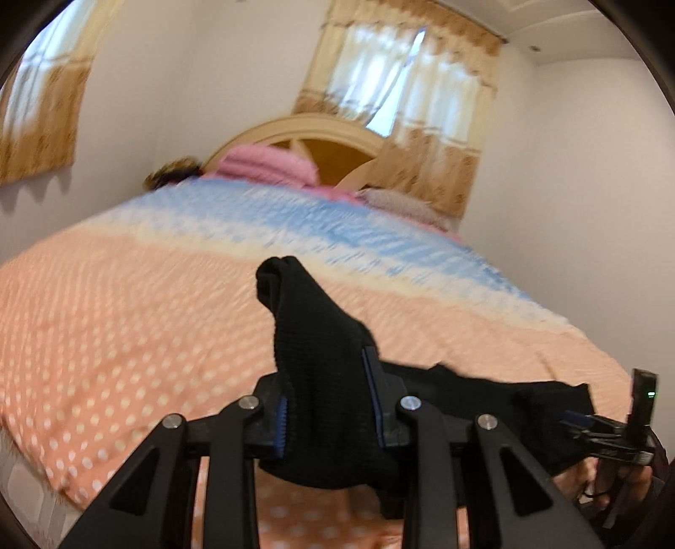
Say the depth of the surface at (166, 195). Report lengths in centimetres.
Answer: ~71.4 cm
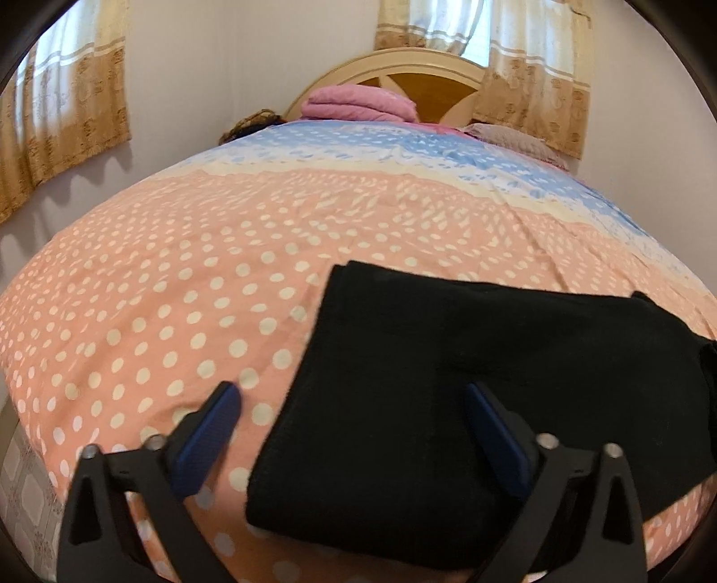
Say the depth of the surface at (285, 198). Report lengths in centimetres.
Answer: ~26.4 cm
